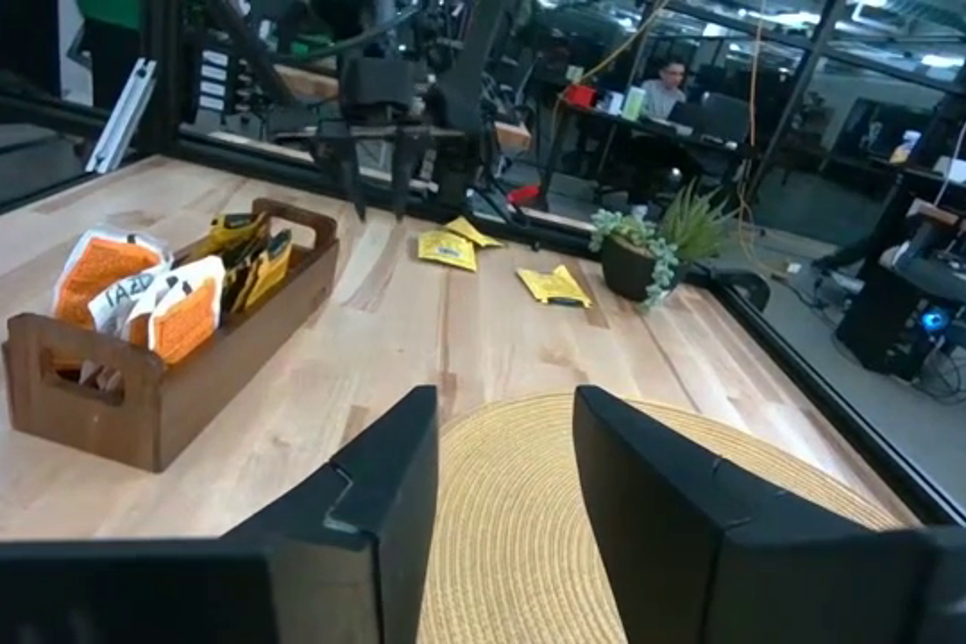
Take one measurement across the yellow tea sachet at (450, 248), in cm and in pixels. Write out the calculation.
True span ≈ 6.3 cm
Edge pixels: (420, 241), (475, 255)
Apparent span = √((475 − 420)² + (255 − 241)²) = 57 px
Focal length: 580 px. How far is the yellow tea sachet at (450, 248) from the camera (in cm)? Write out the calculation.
Distance = focal length × true span / apparent span = 580 × 6.3 / 57 = 64.1 cm
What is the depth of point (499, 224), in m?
0.739
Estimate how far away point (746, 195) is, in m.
4.060
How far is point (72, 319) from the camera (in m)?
0.280
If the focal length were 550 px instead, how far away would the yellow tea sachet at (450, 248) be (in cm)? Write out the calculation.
Distance = focal length × true span / apparent span = 550 × 6.3 / 57 = 60.8 cm
